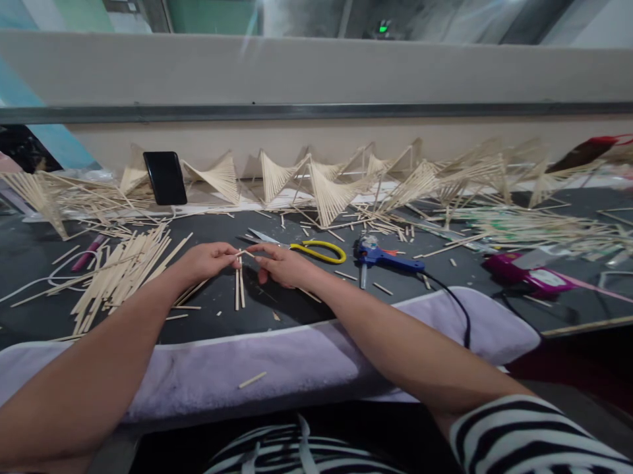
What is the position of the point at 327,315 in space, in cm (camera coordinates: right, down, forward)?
(1.3, 15.7, 32.6)

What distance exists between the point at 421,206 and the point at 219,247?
0.59m

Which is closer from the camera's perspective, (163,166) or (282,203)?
(163,166)

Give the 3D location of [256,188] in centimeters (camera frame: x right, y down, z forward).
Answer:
(-18.8, -20.0, 61.9)

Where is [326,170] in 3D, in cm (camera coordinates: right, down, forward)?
(2.3, -26.0, 64.0)

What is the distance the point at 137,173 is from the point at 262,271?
1.597 ft

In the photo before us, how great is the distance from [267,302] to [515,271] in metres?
0.45

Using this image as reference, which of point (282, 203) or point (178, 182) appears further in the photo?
point (282, 203)

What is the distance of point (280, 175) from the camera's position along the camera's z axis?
0.56m

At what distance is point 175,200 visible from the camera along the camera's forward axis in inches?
17.78

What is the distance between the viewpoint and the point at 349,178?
0.80 m

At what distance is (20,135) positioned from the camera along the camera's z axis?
120.5 cm

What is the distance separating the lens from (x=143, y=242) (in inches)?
14.46

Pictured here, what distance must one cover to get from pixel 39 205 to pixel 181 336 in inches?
18.30

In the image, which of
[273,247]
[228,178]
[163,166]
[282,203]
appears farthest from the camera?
[282,203]

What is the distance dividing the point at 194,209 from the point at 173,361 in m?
0.44

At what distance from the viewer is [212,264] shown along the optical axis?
273 millimetres

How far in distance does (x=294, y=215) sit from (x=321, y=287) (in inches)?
12.28

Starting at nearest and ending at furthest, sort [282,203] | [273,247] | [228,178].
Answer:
1. [273,247]
2. [228,178]
3. [282,203]

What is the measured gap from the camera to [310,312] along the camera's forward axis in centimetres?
32.6

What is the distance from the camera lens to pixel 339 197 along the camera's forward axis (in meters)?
0.50

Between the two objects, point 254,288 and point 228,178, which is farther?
point 228,178

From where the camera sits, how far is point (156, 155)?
40.3 centimetres
